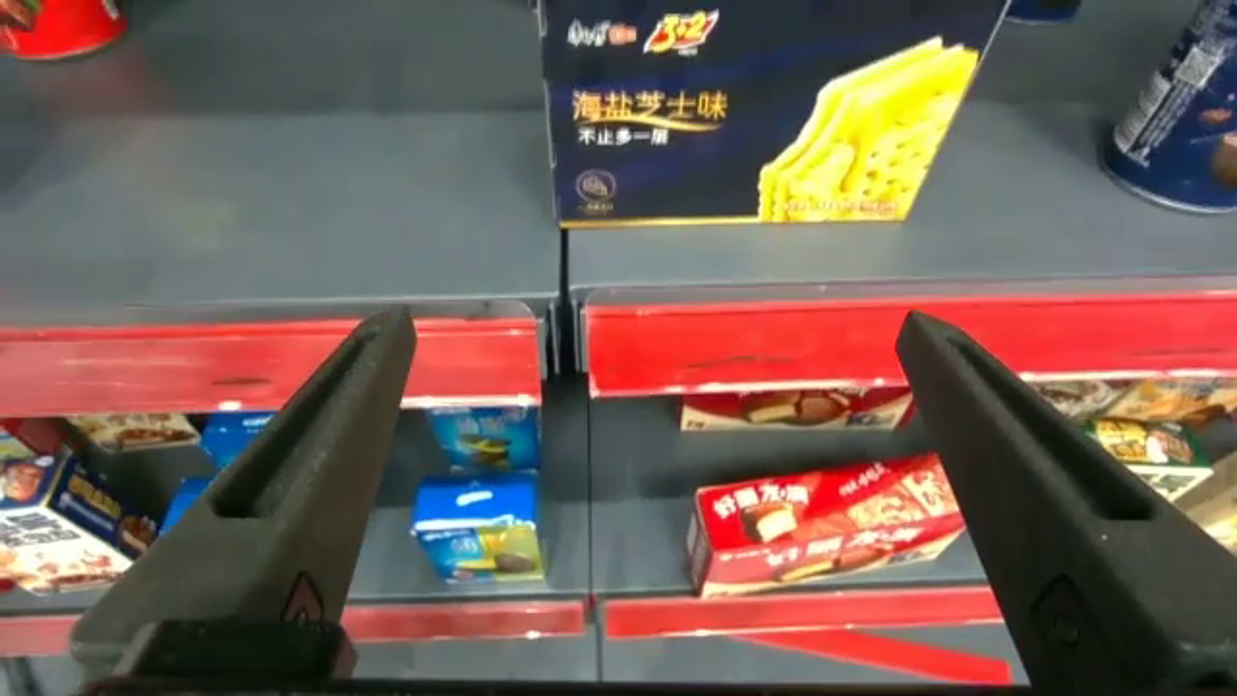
<question>To end up at the red snack box located at <857, 519>, should the dark blue cracker box located at <474, 513> be nudged left or right?</question>
<answer>right</answer>
<question>Does the width of the dark blue cracker box located at <474, 513> fall short of 0.057m?</question>
<answer>no</answer>
